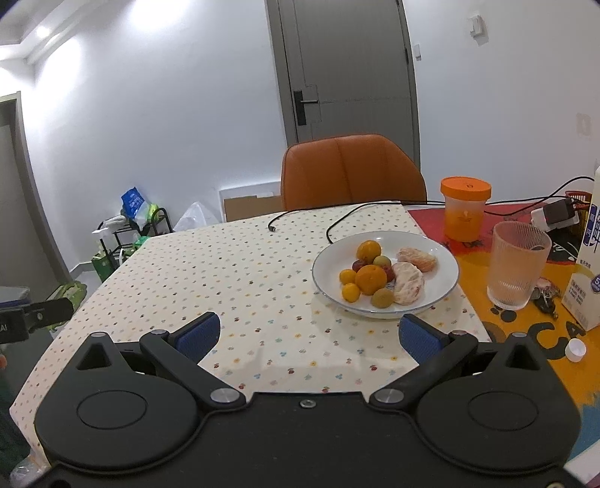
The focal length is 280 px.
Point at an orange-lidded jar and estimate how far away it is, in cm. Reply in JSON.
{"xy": [465, 193], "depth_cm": 42.8}
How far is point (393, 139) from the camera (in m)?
1.71
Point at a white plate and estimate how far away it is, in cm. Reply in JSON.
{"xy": [338, 256], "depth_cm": 44.0}
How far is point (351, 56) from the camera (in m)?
1.47
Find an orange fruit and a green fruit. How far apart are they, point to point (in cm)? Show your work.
Orange fruit: pixel (371, 278), depth ≈ 36.1 cm
Green fruit: pixel (382, 298), depth ≈ 33.9 cm
Gap across the image ≈ 2.5 cm
Depth gap = 36.1 - 33.9 = 2.2 cm
Distance = sqrt(gap across the image^2 + depth gap^2) = sqrt(2.5^2 + 2.2^2) = 3.3 cm
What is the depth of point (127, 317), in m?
0.40
